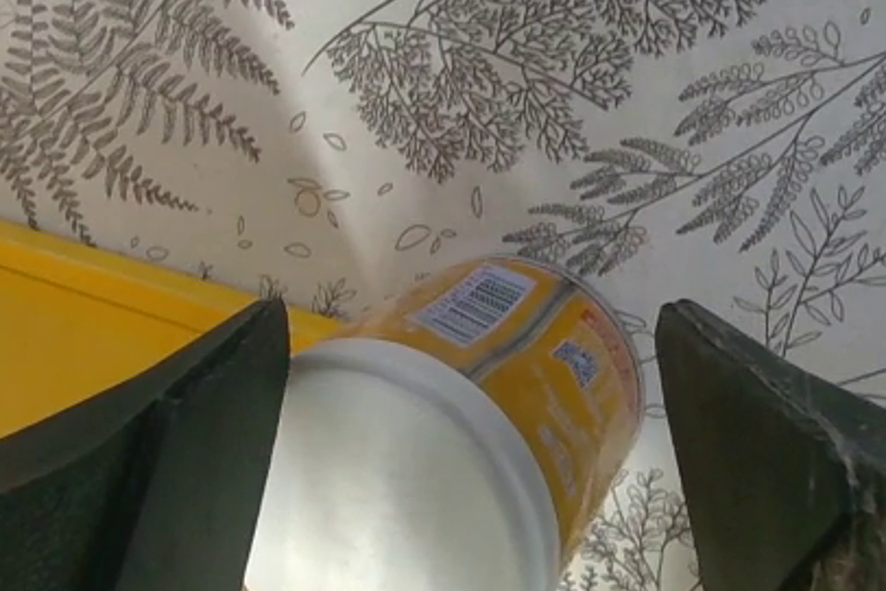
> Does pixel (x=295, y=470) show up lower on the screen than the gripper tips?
yes
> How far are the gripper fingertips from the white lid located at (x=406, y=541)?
0.040 m
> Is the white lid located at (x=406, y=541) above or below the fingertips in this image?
below
